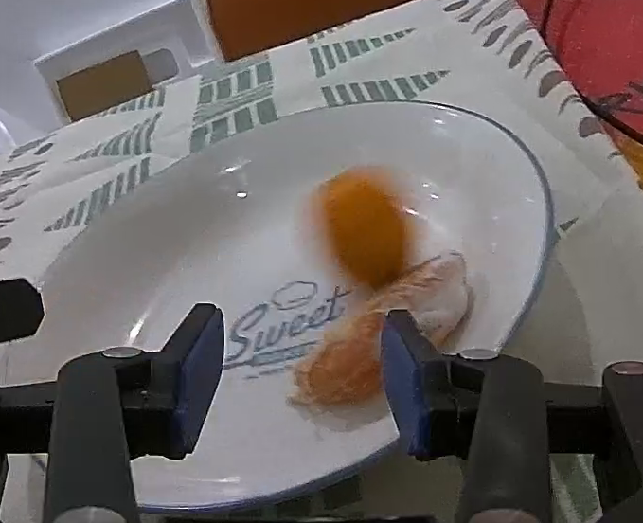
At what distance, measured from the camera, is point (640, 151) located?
0.928ft

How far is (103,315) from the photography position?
0.286 meters

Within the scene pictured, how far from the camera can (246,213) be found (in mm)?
317

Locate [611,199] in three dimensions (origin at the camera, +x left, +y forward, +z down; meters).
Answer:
(-0.104, 0.237, -0.020)

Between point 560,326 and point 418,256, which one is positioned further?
point 418,256

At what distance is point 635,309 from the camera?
0.678 feet

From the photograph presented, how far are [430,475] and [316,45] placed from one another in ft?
1.207

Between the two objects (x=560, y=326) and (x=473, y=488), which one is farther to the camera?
(x=560, y=326)

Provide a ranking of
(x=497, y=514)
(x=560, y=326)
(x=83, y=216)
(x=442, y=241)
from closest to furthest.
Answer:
(x=497, y=514) → (x=560, y=326) → (x=442, y=241) → (x=83, y=216)

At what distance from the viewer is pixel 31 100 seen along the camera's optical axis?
69.31 inches

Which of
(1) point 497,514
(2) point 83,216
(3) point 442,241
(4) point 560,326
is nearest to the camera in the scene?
(1) point 497,514

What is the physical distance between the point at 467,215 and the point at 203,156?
0.439 feet

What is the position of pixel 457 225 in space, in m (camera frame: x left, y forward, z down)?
(-0.050, 0.258, -0.013)

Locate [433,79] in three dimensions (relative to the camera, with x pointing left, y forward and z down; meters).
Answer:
(-0.064, 0.388, -0.102)

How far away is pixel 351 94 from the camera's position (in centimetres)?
40.5

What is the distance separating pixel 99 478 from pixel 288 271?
227 millimetres

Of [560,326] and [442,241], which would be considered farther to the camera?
[442,241]

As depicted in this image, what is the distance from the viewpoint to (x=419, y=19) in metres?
0.469

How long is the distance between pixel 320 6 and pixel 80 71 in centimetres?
118.0

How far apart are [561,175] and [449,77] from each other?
13.8cm

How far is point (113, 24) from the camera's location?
1.658 metres

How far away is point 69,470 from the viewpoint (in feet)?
0.225

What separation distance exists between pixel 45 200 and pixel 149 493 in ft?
0.987
